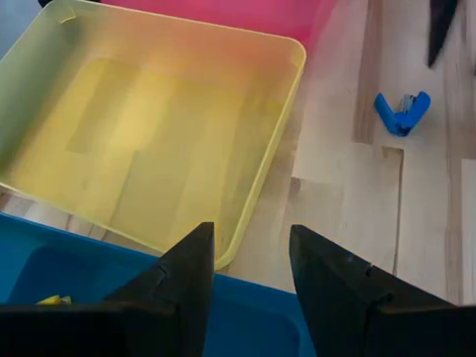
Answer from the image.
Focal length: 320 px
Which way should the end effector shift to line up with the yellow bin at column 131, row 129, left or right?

The yellow bin at column 131, row 129 is positioned to the gripper's left.

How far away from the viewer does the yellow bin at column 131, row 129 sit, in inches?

The yellow bin at column 131, row 129 has a depth from the camera of 12.3 inches.

